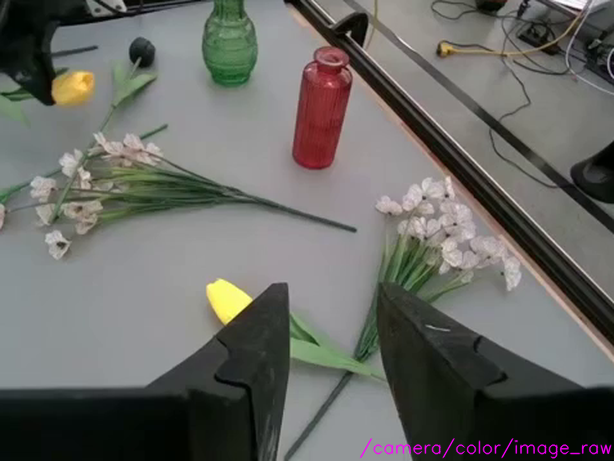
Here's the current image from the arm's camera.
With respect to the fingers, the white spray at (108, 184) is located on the left.
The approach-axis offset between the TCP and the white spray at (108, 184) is 328 millimetres.
